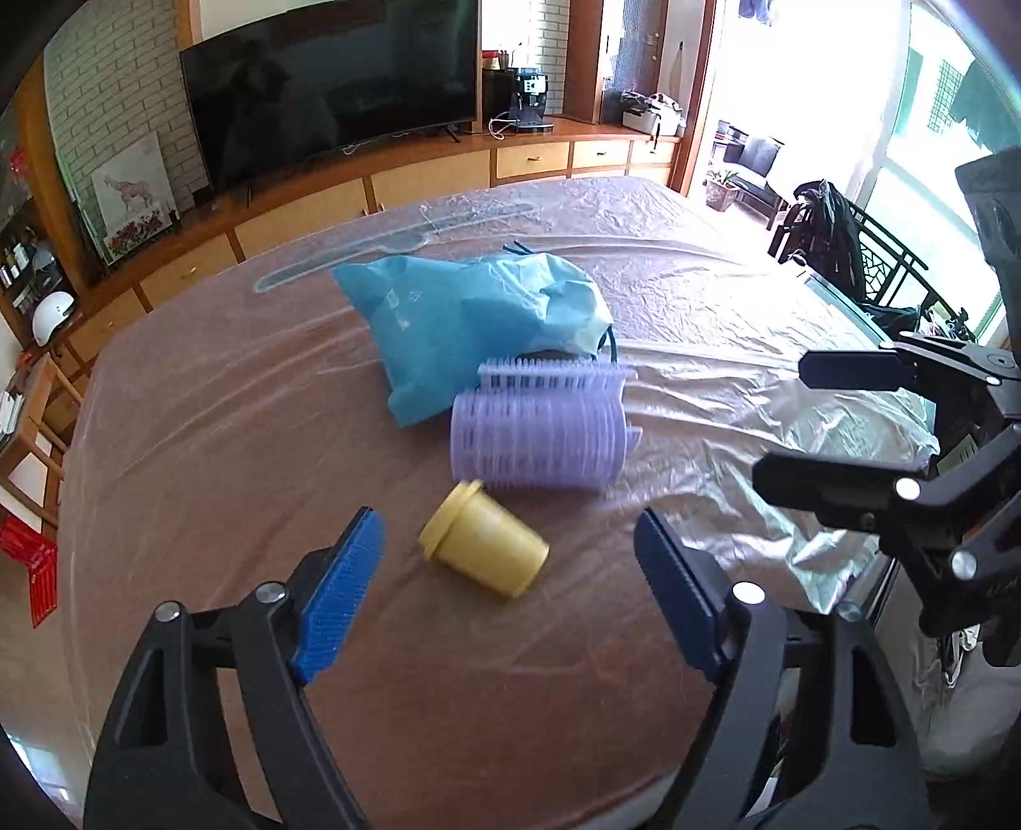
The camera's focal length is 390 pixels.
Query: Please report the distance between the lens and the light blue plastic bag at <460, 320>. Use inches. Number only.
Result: 6.8
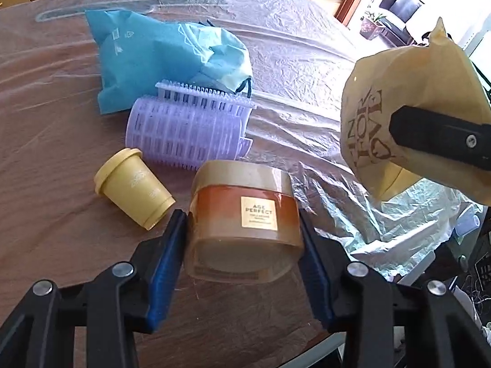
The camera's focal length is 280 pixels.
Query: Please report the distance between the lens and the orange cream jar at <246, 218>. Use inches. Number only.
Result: 3.8
